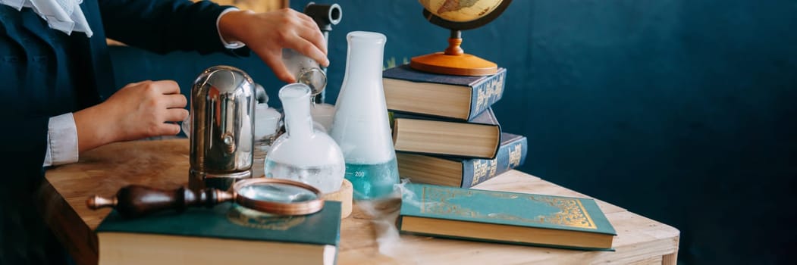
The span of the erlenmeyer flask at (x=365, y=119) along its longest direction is 18.3 cm.
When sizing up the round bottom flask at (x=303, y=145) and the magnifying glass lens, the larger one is the round bottom flask.
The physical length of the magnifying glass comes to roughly 21.3 cm.
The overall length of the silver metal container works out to 12.4 cm.
